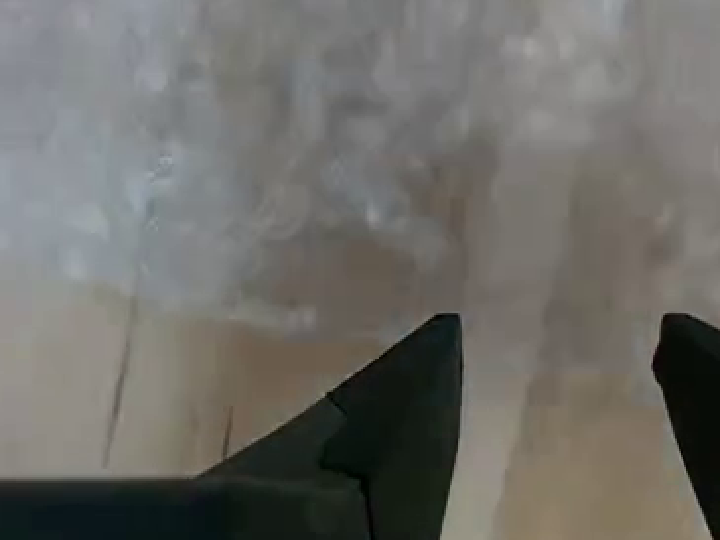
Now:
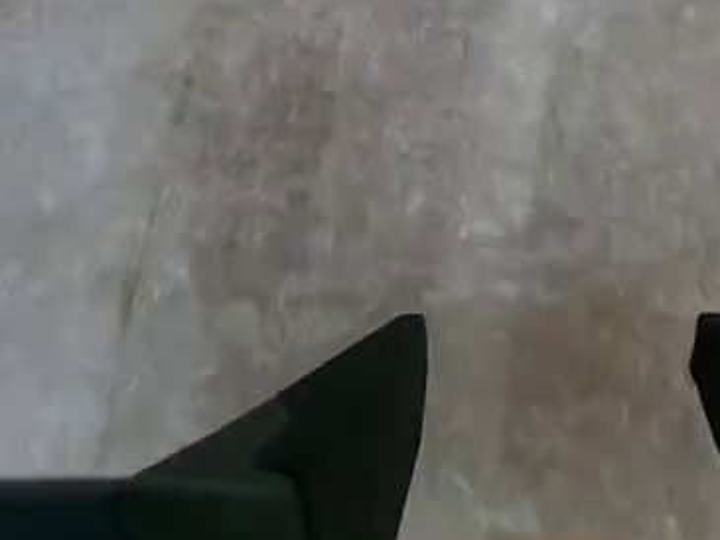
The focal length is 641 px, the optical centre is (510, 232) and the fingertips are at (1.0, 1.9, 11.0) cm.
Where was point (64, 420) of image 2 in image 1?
[100, 229]
